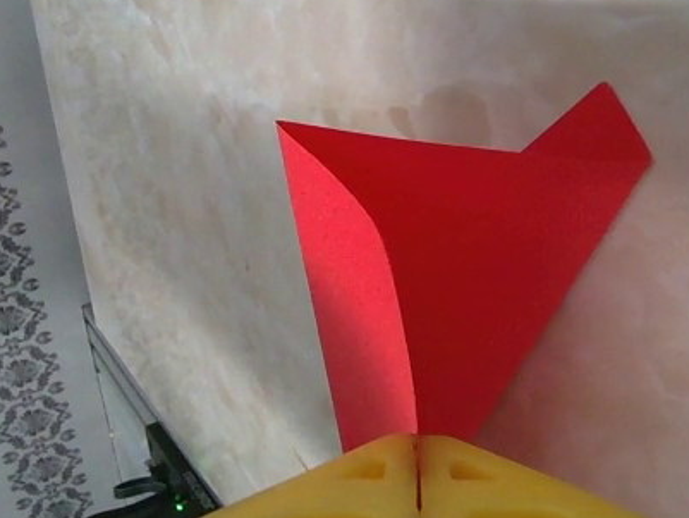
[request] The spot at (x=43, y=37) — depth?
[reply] 550 mm
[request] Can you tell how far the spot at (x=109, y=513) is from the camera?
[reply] 476 mm
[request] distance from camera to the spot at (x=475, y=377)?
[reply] 121 mm
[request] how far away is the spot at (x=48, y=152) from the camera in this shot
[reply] 662 mm
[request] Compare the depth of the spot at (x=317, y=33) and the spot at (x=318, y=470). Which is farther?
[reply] the spot at (x=317, y=33)
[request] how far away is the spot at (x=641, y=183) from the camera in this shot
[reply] 123 mm
